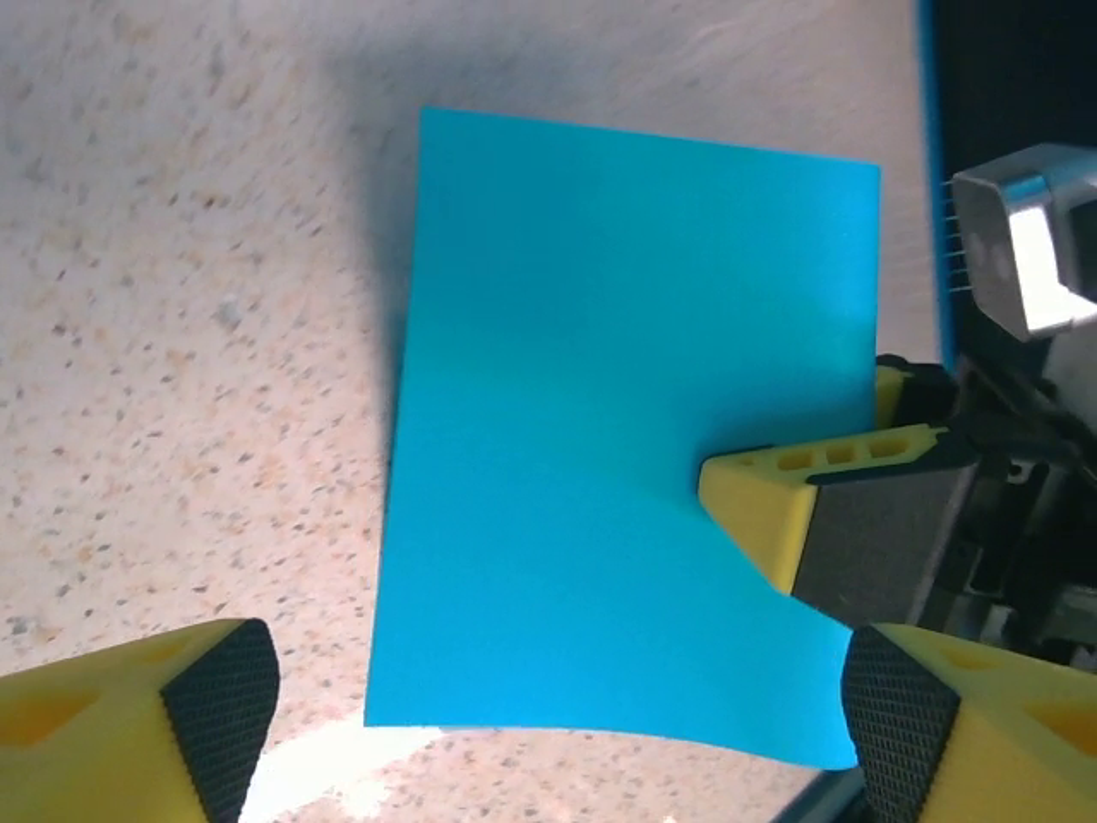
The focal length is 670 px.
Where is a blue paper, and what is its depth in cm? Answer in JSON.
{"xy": [638, 304], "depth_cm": 18.9}
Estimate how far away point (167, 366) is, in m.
0.178
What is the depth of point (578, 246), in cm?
18.6
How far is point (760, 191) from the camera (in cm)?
18.0
